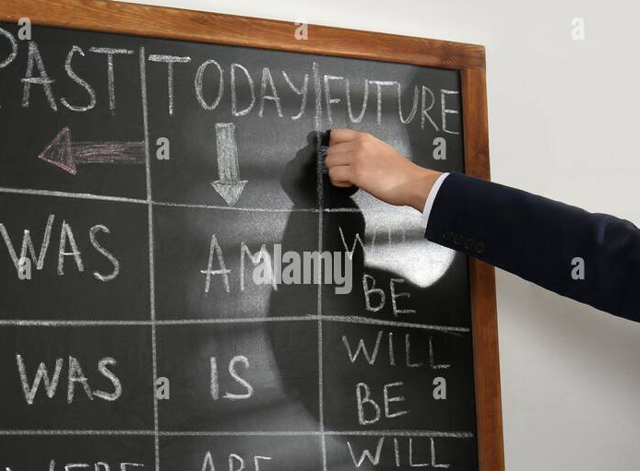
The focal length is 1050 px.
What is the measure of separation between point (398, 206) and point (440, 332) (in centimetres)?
26

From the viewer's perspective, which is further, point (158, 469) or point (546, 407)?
point (546, 407)

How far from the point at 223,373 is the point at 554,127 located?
945 mm

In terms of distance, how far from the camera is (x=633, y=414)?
2298 mm

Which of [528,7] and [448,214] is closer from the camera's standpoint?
[448,214]

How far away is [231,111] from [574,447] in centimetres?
102

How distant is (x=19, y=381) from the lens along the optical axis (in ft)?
5.53

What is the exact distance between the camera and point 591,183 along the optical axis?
7.61 ft

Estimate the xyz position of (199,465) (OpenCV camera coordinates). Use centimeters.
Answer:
(-21, 40, 180)

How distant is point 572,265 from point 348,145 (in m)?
0.47

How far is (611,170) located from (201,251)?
1.00 meters

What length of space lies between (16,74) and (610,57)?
1322 mm

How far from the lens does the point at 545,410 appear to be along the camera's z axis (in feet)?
7.19

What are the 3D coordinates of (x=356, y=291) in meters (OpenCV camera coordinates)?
(0.07, 0.11, 1.99)

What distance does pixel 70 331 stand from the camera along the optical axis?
174 centimetres

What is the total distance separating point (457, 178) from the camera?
1950 mm

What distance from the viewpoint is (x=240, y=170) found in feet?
6.29

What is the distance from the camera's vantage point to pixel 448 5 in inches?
87.0

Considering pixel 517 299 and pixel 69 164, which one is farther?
pixel 517 299

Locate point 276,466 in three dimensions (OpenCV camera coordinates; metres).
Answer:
(-0.08, 0.42, 1.87)

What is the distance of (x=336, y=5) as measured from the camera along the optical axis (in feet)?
6.85
